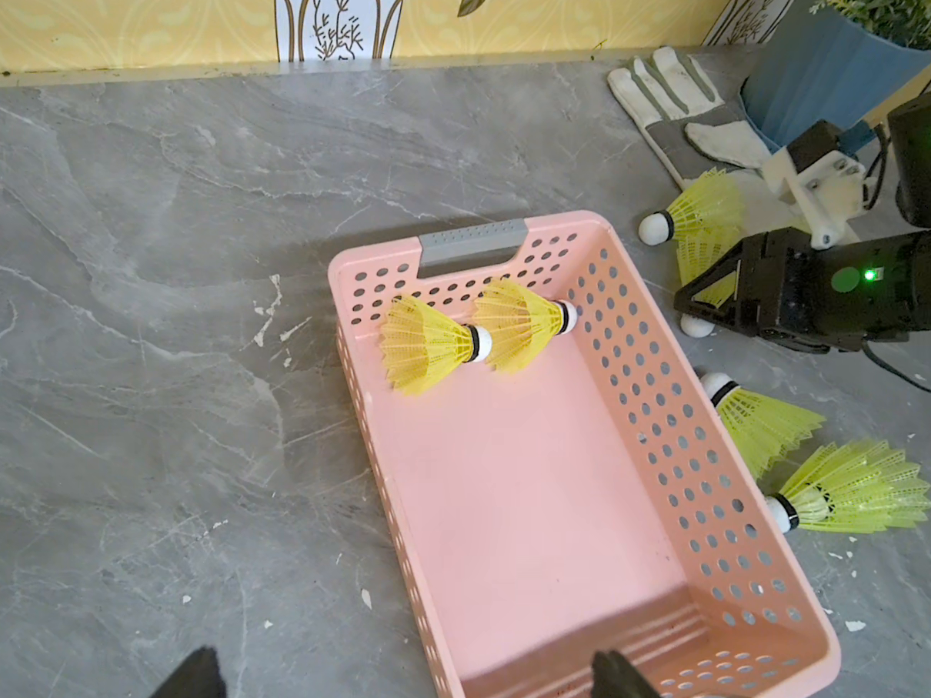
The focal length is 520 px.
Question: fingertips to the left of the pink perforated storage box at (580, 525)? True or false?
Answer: True.

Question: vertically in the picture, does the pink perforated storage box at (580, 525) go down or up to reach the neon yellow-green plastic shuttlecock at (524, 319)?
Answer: Up.

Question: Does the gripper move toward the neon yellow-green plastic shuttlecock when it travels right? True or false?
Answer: True.

